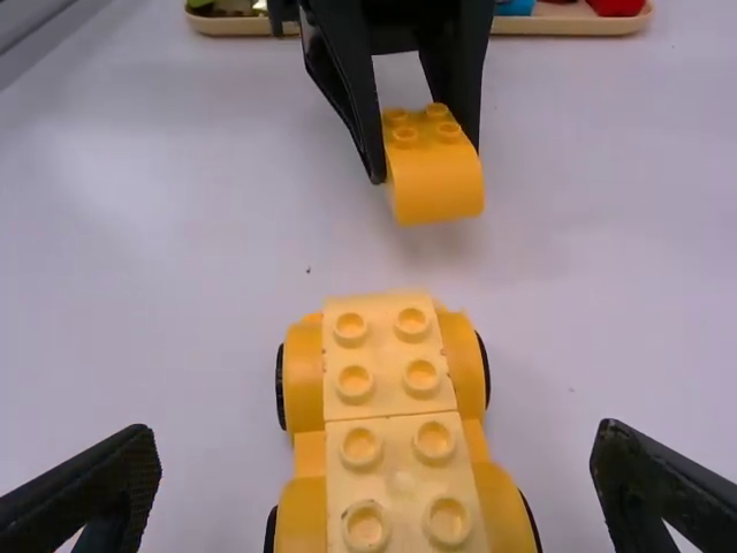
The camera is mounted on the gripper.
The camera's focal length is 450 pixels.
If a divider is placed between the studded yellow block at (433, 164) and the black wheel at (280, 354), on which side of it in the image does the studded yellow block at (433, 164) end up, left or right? right
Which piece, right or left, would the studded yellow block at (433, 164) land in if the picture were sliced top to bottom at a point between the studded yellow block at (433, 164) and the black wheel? right
